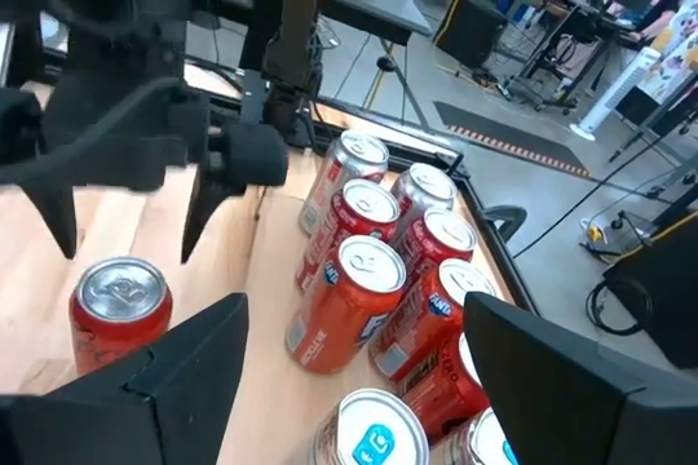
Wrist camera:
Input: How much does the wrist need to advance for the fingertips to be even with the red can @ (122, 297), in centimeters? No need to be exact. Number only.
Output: 15
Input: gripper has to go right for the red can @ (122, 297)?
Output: No
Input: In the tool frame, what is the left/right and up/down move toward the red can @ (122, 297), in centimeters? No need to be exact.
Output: left by 14 and down by 8
